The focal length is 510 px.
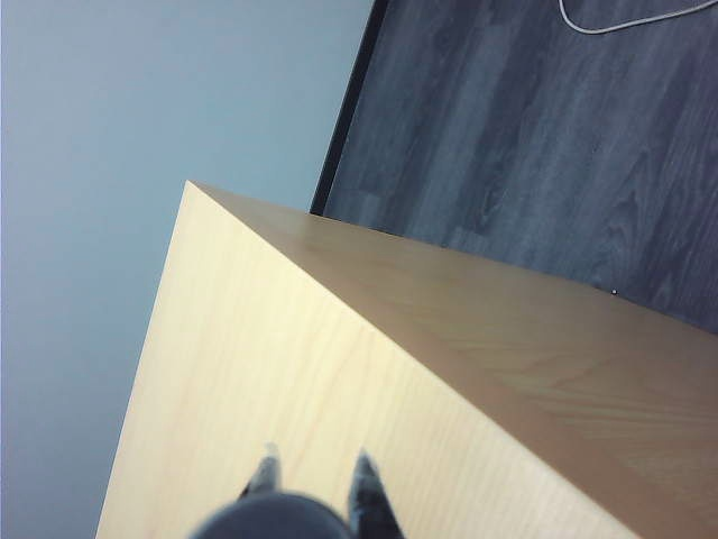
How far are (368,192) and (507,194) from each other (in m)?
0.591

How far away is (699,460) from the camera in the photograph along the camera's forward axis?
0.192 metres

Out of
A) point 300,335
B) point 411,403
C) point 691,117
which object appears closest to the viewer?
point 411,403

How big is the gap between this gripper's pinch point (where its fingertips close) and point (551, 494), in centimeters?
8.2

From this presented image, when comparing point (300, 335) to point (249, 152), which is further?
point (249, 152)

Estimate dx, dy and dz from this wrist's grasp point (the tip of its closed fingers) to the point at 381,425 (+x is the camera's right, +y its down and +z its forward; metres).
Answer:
(0.016, 0.027, 0.114)

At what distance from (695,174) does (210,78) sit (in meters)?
1.291

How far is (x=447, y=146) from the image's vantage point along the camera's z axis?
1.394 m

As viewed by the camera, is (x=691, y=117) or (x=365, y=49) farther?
(x=365, y=49)

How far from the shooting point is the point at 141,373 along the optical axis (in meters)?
0.560

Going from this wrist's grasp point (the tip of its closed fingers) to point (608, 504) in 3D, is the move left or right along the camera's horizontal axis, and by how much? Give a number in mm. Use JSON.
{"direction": "right", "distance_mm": 72}

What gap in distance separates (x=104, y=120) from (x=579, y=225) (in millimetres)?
1260

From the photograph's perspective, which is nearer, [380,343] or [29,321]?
[380,343]

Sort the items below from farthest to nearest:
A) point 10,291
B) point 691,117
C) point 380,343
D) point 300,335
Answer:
1. point 10,291
2. point 691,117
3. point 300,335
4. point 380,343

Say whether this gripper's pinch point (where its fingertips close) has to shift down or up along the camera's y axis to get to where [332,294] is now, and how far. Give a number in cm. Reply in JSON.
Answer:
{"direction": "up", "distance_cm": 2.3}

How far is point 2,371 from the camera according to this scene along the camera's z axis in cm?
146.9

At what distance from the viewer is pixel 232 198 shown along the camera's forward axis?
20.37 inches

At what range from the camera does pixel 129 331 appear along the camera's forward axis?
1.631 metres

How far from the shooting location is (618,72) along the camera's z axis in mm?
1014

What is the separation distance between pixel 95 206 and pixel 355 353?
4.828ft

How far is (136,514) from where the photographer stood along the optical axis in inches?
18.83

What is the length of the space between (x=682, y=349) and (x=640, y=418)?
13.57 inches

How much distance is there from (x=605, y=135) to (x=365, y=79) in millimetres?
1021

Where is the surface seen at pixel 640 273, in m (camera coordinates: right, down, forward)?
(0.493, 0.010, 0.921)

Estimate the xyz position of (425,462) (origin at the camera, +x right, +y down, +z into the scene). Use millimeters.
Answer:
(22, 70, 185)

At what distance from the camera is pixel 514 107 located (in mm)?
1218

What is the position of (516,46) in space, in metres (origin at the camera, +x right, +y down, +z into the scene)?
(0.368, -0.538, 1.247)
